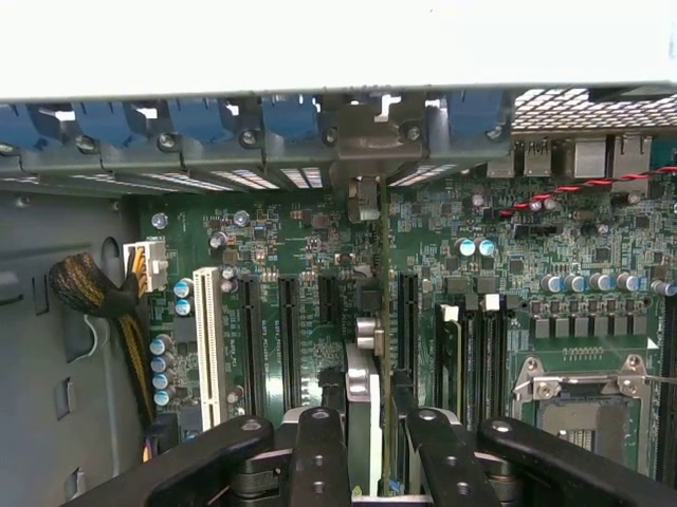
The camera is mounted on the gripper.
Any idea how far pixel (382, 31) is from pixel (413, 210), in cm? Leave out the unit.
15.6

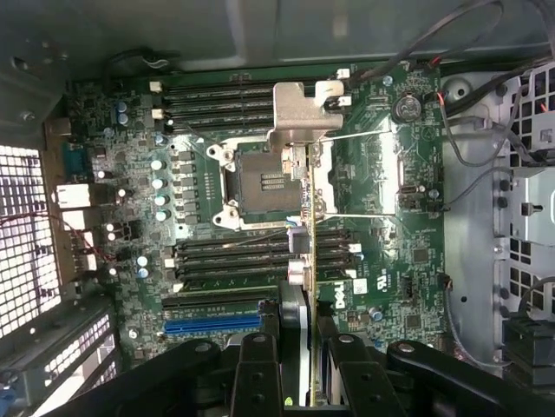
Any idea how far pixel (446, 102) is from pixel (43, 65), in cm? Leave out the unit.
30.1

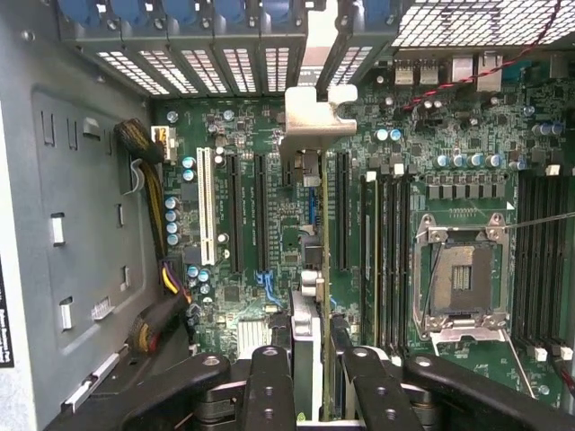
Any idea how far pixel (219, 295) is from pixel (177, 391), in cm? Leave out the unit.
19.3

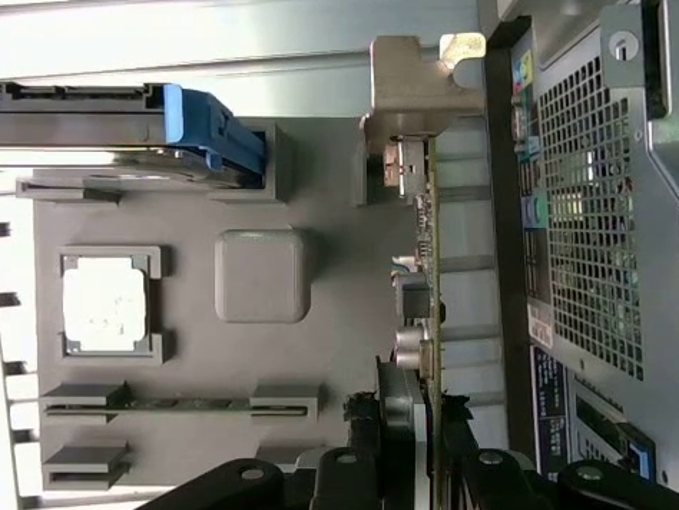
Any idea how far pixel (641, 69) is from pixel (545, 376), in cm? Leave out the unit.
18.9

